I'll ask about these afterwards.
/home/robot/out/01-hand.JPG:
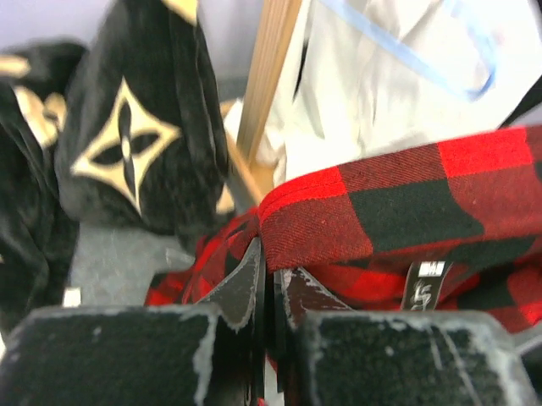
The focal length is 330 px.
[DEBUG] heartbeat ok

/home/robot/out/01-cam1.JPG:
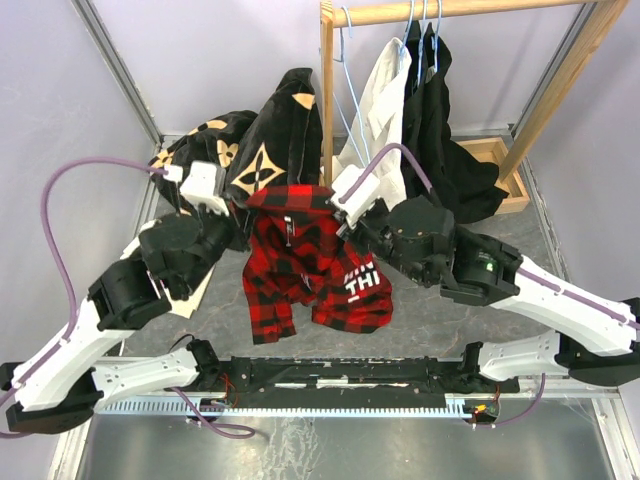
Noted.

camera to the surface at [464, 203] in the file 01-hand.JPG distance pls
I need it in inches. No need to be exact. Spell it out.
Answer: Five inches
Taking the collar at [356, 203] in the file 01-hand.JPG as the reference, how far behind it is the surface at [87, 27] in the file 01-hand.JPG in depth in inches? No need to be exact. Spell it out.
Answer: Eighteen inches
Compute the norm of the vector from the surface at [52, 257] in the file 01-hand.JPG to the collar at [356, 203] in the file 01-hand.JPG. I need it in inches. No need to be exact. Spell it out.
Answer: Nineteen inches
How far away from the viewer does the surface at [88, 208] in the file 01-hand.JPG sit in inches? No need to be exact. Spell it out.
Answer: Eighteen inches
